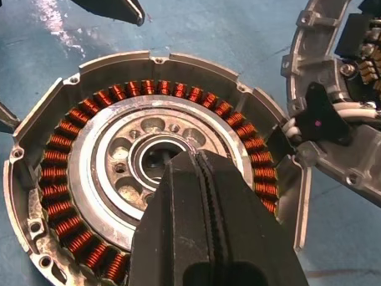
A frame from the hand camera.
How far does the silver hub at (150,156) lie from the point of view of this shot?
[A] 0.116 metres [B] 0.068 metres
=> A
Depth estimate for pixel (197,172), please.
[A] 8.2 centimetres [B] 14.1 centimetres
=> A
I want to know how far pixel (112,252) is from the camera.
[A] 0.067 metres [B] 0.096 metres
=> B
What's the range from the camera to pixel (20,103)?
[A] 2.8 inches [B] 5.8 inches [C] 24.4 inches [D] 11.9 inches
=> B
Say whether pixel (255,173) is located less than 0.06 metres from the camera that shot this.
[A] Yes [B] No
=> B
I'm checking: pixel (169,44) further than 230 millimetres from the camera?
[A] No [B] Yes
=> A
